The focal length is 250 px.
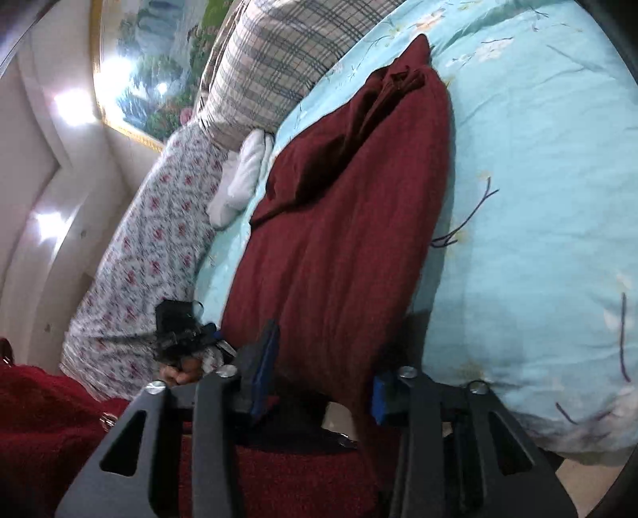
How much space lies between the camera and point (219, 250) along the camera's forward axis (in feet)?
2.634

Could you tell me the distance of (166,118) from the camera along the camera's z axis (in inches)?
45.81

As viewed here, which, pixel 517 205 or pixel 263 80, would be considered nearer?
pixel 517 205

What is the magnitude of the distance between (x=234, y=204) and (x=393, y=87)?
2.322ft

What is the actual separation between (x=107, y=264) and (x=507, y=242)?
95.5 centimetres

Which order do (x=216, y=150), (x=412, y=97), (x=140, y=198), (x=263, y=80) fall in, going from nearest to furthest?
(x=412, y=97) → (x=263, y=80) → (x=140, y=198) → (x=216, y=150)

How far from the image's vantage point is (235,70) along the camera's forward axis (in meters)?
0.594

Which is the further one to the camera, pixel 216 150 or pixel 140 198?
pixel 216 150

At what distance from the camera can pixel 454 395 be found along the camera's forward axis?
6.6 cm

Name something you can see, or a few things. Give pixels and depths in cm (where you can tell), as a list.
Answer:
- plaid pillow [286,60]: 53.5 cm
- sheet [538,199]
- flower-print quilt [151,247]: 70.8 cm
- white cloth [243,175]: 77.4 cm

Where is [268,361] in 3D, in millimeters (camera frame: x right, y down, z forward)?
(-19, 39, 92)

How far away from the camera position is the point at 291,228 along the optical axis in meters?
0.293

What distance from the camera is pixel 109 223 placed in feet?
7.312

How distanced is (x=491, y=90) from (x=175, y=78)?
1.447m

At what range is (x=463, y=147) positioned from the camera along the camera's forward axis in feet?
0.347

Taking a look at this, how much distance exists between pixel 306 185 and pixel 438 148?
194 mm

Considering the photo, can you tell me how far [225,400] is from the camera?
2.59 inches

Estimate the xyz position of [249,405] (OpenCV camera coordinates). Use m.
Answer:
(-0.020, 0.043, 0.064)
